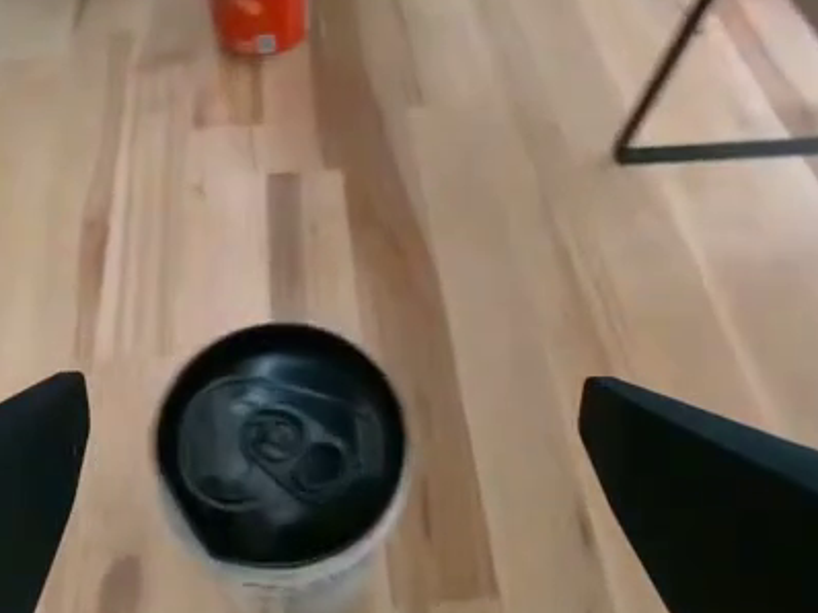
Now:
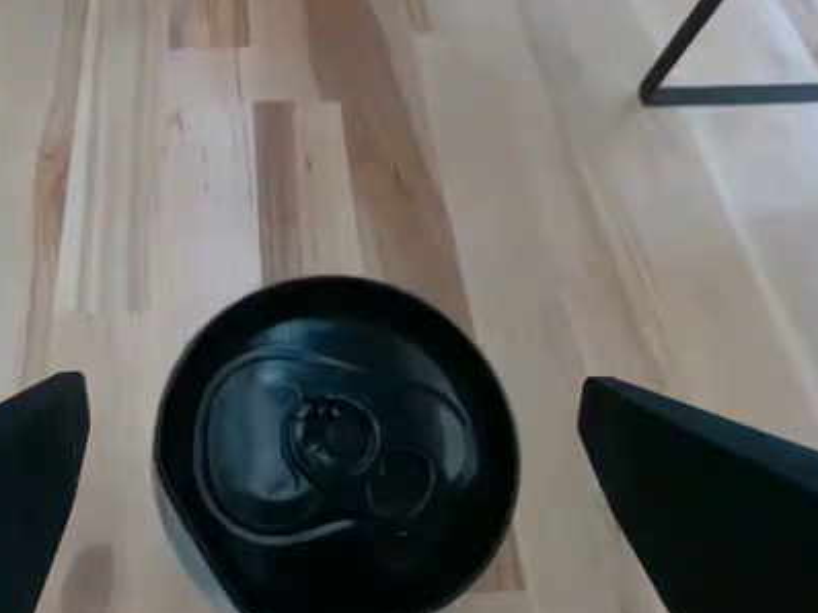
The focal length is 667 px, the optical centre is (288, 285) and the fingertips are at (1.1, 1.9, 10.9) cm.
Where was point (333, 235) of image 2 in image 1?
[335, 291]
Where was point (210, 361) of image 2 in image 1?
[192, 385]
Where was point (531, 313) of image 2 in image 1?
[511, 356]
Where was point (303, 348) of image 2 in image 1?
[258, 375]
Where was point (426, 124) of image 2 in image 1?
[418, 189]
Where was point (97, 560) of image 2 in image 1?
[126, 569]
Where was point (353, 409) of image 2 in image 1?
[292, 417]
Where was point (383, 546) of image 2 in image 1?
[309, 510]
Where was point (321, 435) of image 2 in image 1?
[269, 435]
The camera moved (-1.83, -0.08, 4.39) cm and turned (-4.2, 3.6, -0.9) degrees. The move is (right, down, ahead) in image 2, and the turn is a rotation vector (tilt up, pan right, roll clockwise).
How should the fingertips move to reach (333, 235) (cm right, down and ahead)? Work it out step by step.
Match in image 1: (335, 291)
Lens distortion: small
With the camera's turn undone = (335, 291) rotated by (4.2, -3.6, 0.9) degrees = (293, 242)
Parallax in x = 293 − 333 = -40 px
Pixels from centre = 293 − 288 = 5 px
Depth = (focal length × move right − pixels from centre × move ahead) ÷ parallax = (667 × (-1.83) − 5 × 4.39) ÷ (-40) = (-1220.61 − 21.95) ÷ (-40) = -1242.56 ÷ (-40) = 31.1 cm
Right of the camera = (x − centre x) × depth ÷ focal length = (333 − 288) × 31.1 ÷ 667 = 2.1 cm
Down from the camera = (y − centre y) × depth ÷ focal length = (235 − 285) × 31.1 ÷ 667 = -2.3 cm
Offset = (right, down, depth) − fingertips = (2.1, -2.3, 31.1) − (1.1, 1.9, 10.9) = (1.0, -4.2, 20.2) cm
Would closing now pinch that exact spot? no
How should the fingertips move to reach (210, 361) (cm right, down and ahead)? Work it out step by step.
Match in image 1: (192, 385)
Lens distortion: small
With the camera's turn undone = (192, 385) rotated by (4.2, -3.6, 0.9) degrees = (149, 334)
Parallax in x = 149 − 210 = -61 px
Pixels from centre = 149 − 288 = -139 px
Depth = (focal length × move right − pixels from centre × move ahead) ÷ parallax = (667 × (-1.83) − (-139) × 4.39) ÷ (-61) = (-1220.61 − (-610.21)) ÷ (-61) = -610.4 ÷ (-61) = 10.0 cm
Right of the camera = (x − centre x) × depth ÷ focal length = (210 − 288) × 10.0 ÷ 667 = -1.2 cm
Down from the camera = (y − centre y) × depth ÷ focal length = (361 − 285) × 10.0 ÷ 667 = 1.1 cm
Offset = (right, down, depth) − fingertips = (-1.2, 1.1, 10.0) − (1.1, 1.9, 10.9) = (-2.3, -0.8, -0.9) cm
Would closing now pinch that exact spot? maybe
